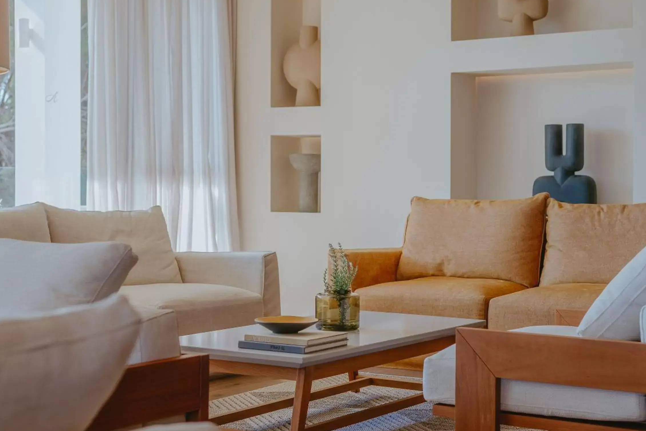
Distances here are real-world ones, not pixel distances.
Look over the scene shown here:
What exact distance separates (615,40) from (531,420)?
310 centimetres

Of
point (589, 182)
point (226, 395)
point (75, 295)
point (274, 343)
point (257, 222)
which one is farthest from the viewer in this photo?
point (257, 222)

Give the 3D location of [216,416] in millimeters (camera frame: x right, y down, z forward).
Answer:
(-381, 718, 3394)

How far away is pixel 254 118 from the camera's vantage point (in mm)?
6316

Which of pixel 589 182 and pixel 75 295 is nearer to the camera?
pixel 75 295

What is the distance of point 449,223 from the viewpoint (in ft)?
16.1

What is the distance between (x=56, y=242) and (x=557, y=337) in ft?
8.45

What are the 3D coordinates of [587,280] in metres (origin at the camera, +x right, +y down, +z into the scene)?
(1.25, 0.30, 4.42)

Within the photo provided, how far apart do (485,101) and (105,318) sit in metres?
5.04

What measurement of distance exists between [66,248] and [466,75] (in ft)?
12.9

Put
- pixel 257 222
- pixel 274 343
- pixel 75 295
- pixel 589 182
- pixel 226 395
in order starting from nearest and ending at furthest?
pixel 75 295
pixel 274 343
pixel 226 395
pixel 589 182
pixel 257 222

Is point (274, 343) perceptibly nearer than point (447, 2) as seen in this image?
Yes

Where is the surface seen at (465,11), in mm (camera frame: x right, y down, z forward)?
(865, -1244, 5691)

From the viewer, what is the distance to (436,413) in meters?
2.69

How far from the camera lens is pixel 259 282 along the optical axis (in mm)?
4698

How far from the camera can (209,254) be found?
4.85 metres

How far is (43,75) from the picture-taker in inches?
212

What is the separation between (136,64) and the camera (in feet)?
18.7

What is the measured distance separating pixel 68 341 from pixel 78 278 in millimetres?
1081

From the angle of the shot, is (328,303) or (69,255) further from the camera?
(328,303)

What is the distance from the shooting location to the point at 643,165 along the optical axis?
16.2 ft

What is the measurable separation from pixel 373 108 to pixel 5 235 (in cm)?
251

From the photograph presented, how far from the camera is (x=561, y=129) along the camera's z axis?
5286mm
